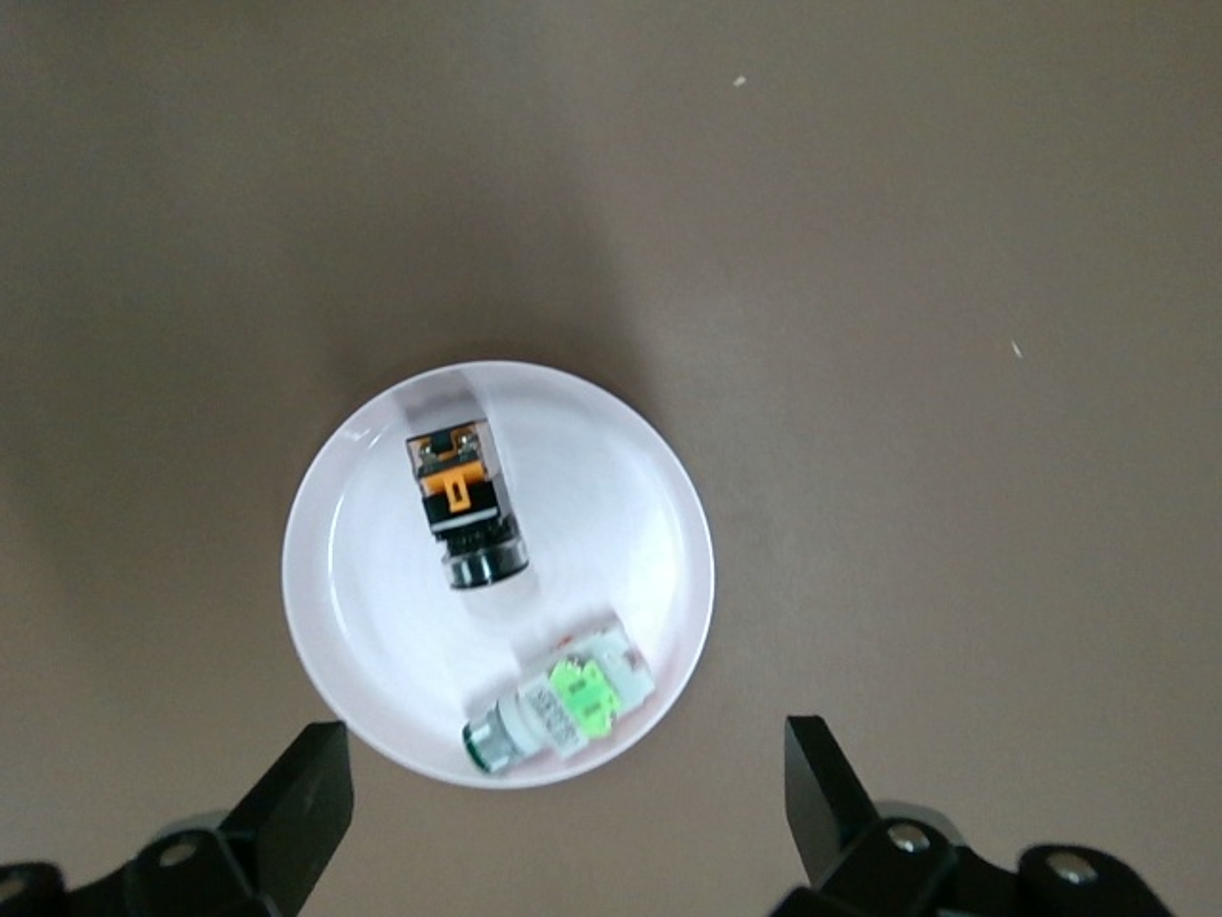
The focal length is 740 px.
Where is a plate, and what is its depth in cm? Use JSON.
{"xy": [409, 658], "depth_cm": 32.9}
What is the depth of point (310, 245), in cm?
31.7
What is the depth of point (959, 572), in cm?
33.1
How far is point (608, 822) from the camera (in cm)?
34.2
